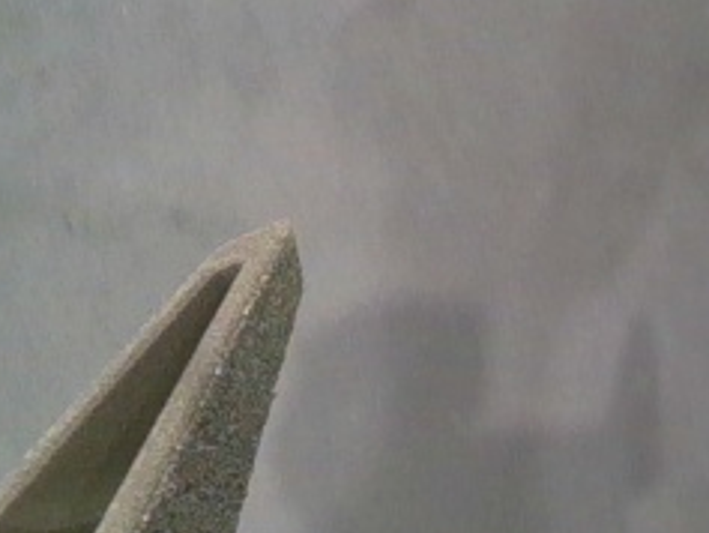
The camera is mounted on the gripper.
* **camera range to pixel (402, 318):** 32.9 cm.
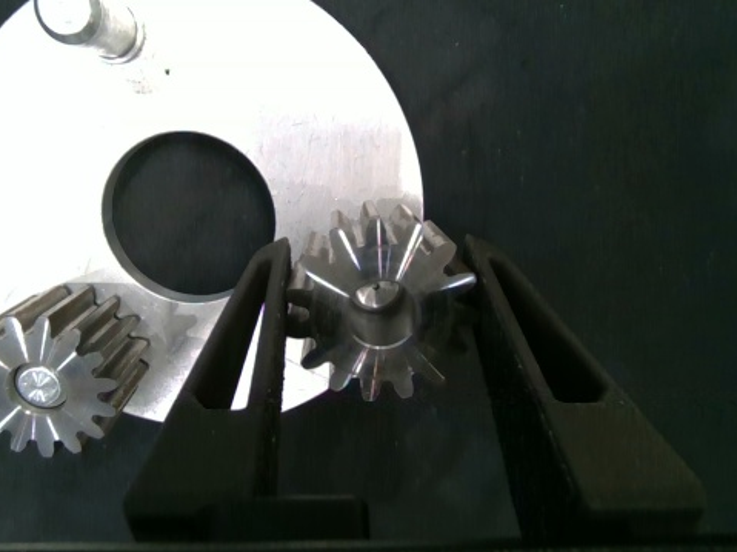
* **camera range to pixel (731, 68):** 15.0 cm.
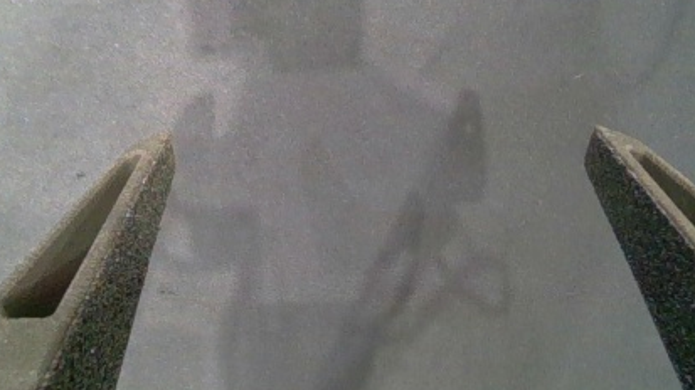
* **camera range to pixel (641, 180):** 10.3 cm.
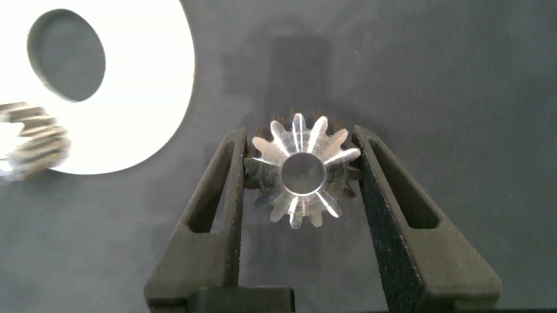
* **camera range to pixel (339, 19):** 16.1 cm.
